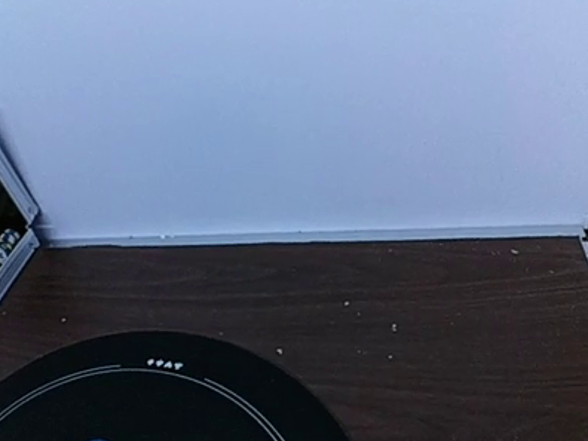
In terms of distance from the camera, does the point at (257, 12) exceed the point at (3, 177)? (Y/N)
=> N
What's the depth to the point at (343, 5)? (in cm)
=> 43
Is the separation between the point at (345, 224) and the camera under 100 centimeters? (Y/N)
=> Y
Pick the nearer of the point at (382, 98) and the point at (518, 391).
=> point at (518, 391)
Estimate depth: the point at (48, 112). (in cm)
=> 57
Judging from the image, how far is the point at (518, 391) from the point at (257, 12)? (in cm)
=> 42
